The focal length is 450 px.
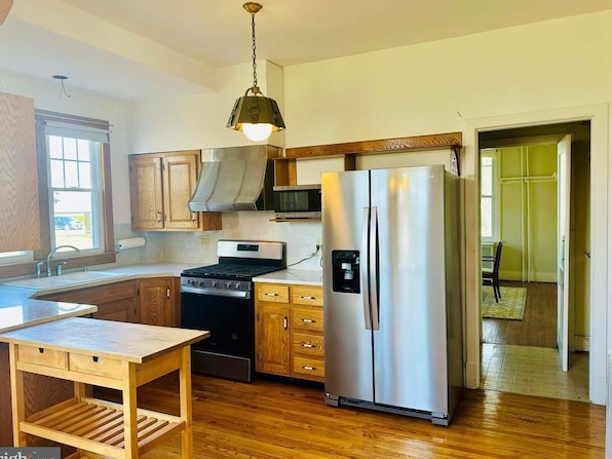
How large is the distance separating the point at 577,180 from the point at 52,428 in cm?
463

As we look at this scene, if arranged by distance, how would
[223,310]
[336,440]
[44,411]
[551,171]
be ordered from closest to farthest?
[44,411]
[336,440]
[223,310]
[551,171]

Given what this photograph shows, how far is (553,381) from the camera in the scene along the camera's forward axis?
11.9 ft

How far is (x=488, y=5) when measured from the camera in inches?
115

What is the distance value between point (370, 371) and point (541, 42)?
8.72 feet

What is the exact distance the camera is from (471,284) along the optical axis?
3.54 metres

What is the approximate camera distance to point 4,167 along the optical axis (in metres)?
2.26

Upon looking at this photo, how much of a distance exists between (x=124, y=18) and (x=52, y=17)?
18.2 inches

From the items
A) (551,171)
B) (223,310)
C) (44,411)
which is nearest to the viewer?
(44,411)

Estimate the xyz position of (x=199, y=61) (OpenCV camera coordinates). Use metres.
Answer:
(-0.93, -1.48, 3.94)

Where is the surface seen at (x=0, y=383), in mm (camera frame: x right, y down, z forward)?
(-1533, 773, 2267)

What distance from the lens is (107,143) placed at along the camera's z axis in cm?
437

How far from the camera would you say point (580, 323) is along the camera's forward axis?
4346 millimetres

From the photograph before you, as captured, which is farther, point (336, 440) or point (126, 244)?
point (126, 244)

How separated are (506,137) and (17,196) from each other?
4190mm

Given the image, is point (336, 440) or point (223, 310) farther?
point (223, 310)

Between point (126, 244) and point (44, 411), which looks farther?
point (126, 244)

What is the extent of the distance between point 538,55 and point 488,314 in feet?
11.9

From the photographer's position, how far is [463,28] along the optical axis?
3.30 metres

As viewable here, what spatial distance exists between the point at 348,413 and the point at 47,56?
3277 millimetres

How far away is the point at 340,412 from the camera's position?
322 cm

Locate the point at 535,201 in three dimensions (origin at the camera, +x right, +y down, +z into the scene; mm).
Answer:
(4139, -500, 8062)

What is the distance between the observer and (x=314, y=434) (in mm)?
2906
